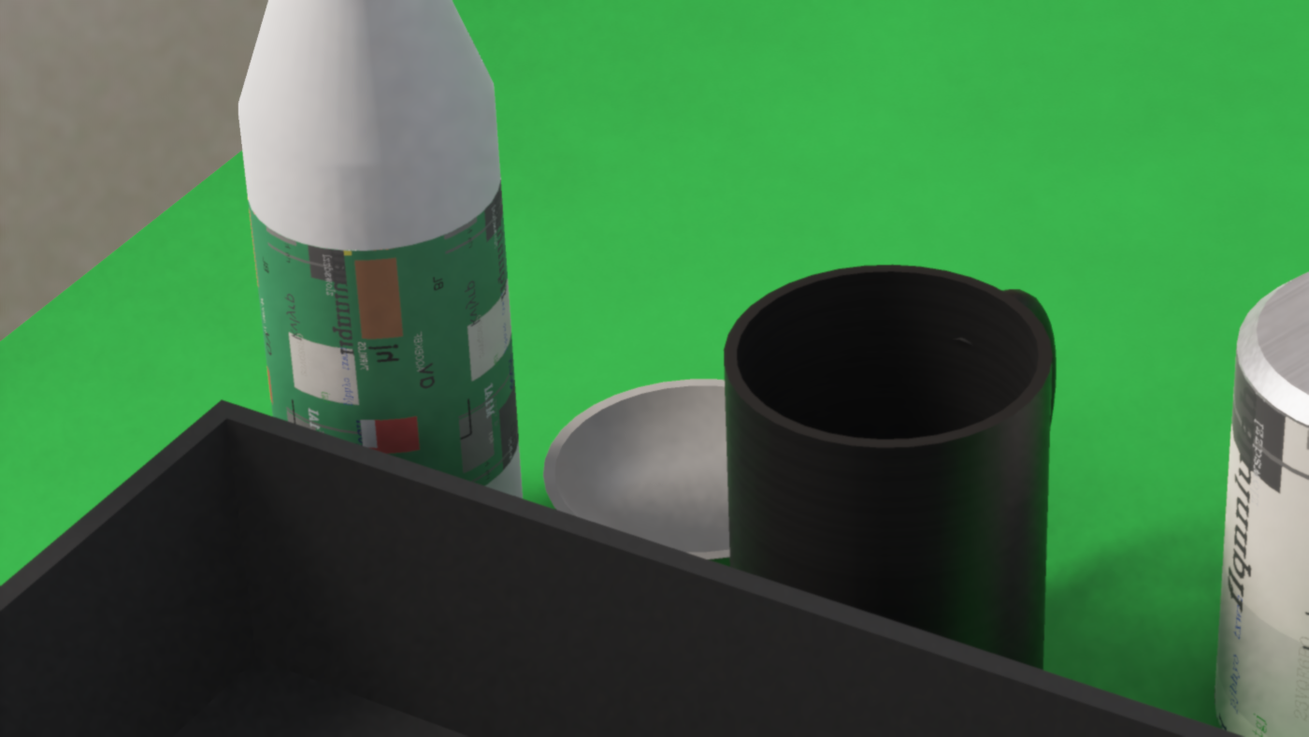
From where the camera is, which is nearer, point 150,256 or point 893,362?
point 893,362

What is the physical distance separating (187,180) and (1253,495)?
73.3cm

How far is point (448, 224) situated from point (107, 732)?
142mm

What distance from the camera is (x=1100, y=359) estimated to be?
100.7 centimetres

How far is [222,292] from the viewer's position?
3.451 feet

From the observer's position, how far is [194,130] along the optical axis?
4.815ft

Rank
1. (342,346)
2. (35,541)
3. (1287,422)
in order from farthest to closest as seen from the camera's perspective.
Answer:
(35,541)
(342,346)
(1287,422)

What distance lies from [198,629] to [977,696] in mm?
202

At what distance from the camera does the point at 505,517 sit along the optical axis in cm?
83.4

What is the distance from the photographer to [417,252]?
2.801ft

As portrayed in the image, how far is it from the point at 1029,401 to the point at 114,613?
0.215 meters

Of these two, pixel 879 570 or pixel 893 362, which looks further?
pixel 893 362

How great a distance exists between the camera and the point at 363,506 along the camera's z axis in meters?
0.857

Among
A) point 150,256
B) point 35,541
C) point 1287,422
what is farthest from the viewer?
point 150,256

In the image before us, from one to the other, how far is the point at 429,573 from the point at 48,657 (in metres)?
0.090

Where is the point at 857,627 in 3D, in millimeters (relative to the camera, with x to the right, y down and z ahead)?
(44, 56, 793)

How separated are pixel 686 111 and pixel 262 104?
299 mm

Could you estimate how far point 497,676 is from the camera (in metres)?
0.863

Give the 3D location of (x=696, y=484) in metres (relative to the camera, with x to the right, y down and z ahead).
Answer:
(0.011, 0.030, 0.959)

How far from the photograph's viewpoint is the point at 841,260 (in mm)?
1054

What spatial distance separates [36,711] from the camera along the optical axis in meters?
0.831

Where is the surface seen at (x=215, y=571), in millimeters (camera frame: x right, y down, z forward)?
(-105, 49, 880)
